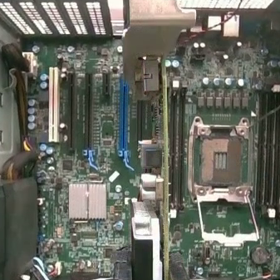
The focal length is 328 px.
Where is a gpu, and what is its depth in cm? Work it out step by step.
Position in the image: (144, 274)
Opposite edges: (132, 274), (162, 274)
Apparent span = 162 - 132 = 30 px
Actual span ~ 1.1 cm
Distance from the camera = focal length * actual span / apparent span = 328 * 1.1 / 30 = 12.0 cm
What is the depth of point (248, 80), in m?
0.39
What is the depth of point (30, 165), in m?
0.36
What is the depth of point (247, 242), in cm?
39.5
